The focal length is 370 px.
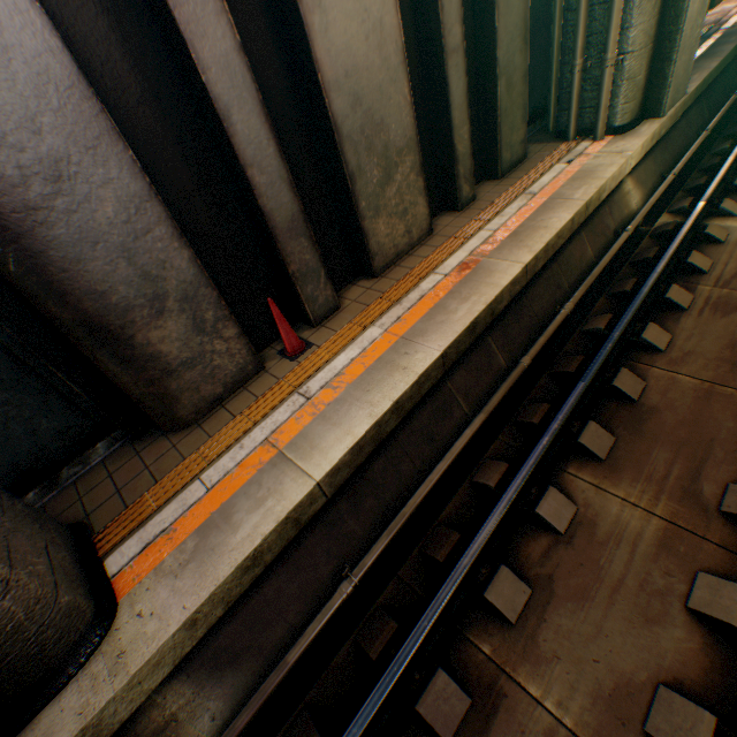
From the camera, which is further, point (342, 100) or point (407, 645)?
point (342, 100)

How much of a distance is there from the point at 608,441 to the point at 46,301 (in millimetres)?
5835

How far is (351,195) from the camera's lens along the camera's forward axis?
16.5 feet

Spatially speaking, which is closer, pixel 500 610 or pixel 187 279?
pixel 500 610

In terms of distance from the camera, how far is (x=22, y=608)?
2.48 meters

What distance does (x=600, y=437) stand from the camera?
13.9 feet

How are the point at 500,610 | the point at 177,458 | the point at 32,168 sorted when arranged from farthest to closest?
1. the point at 177,458
2. the point at 500,610
3. the point at 32,168

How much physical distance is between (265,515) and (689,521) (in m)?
3.99

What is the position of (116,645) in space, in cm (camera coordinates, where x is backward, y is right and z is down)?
(-285, -195, 214)

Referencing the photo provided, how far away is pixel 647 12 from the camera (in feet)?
20.9

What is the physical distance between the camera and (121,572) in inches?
130

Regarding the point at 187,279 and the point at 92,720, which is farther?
the point at 187,279

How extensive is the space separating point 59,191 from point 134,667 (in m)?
3.70

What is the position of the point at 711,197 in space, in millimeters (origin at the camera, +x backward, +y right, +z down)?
(-6965, 6475, -3232)

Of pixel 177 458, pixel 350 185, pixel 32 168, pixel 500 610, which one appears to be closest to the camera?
pixel 32 168

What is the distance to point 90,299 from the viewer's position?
131 inches

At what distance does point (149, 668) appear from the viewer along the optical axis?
2766mm

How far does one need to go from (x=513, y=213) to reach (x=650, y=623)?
5.72 meters

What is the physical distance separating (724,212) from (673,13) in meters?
3.67

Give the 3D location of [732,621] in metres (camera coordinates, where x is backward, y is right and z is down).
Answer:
(-2.83, 2.80, 1.94)

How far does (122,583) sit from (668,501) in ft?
17.0

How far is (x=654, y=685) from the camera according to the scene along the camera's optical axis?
9.21 feet

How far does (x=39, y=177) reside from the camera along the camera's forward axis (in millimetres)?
2855
